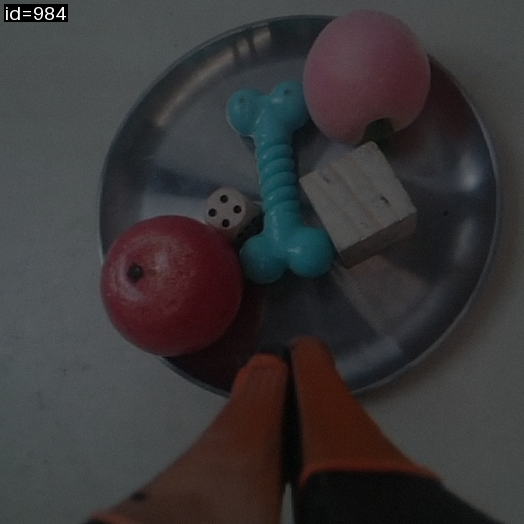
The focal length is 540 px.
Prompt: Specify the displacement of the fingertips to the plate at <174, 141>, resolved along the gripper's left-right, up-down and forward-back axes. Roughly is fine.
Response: Left 3 inches, up 0 inches, forward 11 inches.

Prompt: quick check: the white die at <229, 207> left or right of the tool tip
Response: Left.

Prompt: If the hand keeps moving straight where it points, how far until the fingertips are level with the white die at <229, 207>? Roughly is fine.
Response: 9 inches.

